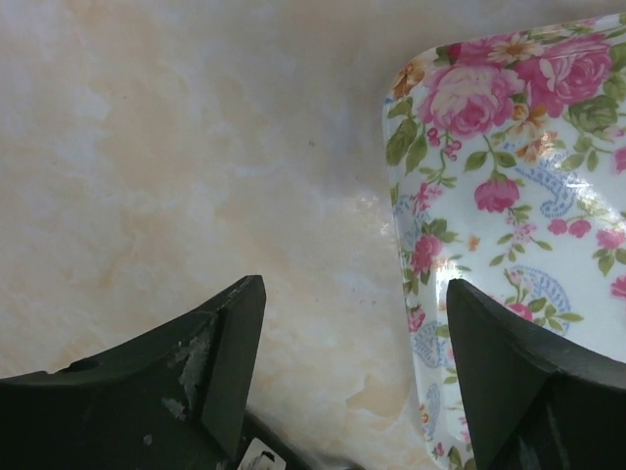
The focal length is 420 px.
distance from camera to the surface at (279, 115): 17.1 cm
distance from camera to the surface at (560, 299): 16.5 cm
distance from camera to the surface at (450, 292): 13.6 cm
